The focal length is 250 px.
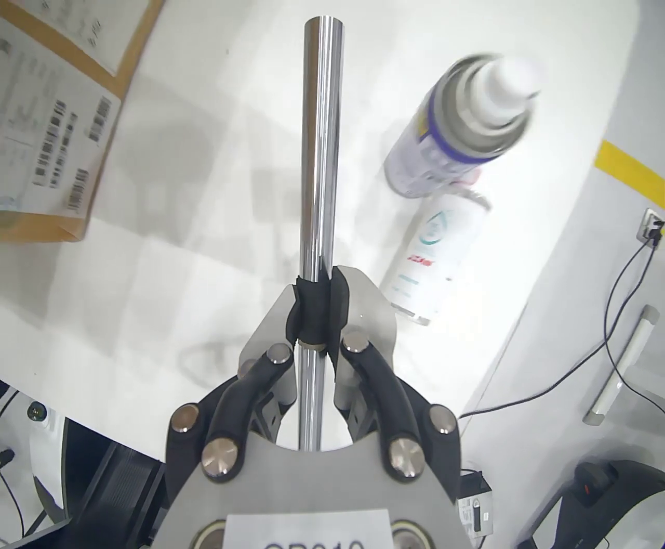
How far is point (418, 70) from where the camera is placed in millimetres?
187

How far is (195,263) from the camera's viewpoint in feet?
0.703

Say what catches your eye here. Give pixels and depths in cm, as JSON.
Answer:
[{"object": "spray can", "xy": [457, 130], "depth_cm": 10.3}, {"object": "shiny metal rod", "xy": [319, 156], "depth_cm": 9.9}, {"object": "white can", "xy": [434, 255], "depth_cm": 17.1}]

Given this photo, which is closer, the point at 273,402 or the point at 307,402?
the point at 273,402

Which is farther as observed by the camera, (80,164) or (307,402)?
(80,164)

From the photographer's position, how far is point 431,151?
12.1 cm

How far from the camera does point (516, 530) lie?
2.883ft

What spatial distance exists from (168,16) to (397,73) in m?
0.191

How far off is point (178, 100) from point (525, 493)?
146.1cm

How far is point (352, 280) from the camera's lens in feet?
0.353

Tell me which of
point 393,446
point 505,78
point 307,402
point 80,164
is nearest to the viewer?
point 393,446

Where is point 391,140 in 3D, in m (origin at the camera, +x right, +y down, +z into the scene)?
(0.054, -0.107, 0.196)

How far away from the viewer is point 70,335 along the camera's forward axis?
22.6 cm

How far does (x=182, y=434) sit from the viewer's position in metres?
0.066

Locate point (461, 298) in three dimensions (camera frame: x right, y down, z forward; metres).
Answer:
(0.118, 0.021, 0.213)

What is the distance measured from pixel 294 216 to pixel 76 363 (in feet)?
0.814

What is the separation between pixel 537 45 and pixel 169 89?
0.306 meters

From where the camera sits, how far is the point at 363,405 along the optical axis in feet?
0.251
